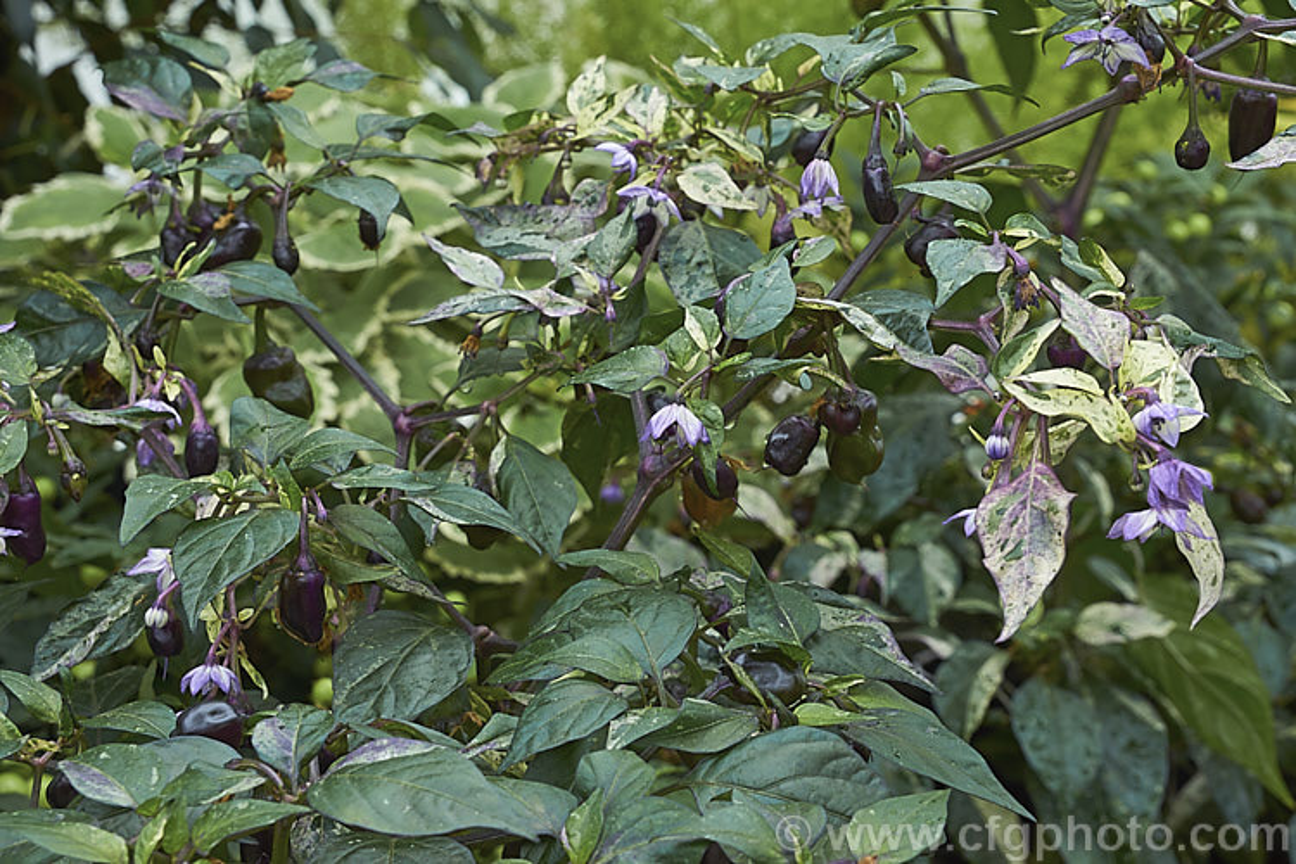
The purple flower at (1105, 47) vs the green leaf at (420, 799): how much deeper into the scene is the first? Round it. 0.10 m
What's the distance from my viewpoint to the small green leaf at (227, 552)? Round it. 0.46 m
How much farther away does the spot at (631, 317) sit than the drooping pepper at (303, 595)? Round it. 0.08 m
Which would the camera see as farther away: the spot at (1172, 493) or the spot at (522, 140)? the spot at (522, 140)
Can you tell how far the branch at (348, 362) is from the camera? Round it. 0.61 m
How far does the camera sit from the spot at (681, 114)? Round it. 0.62 m
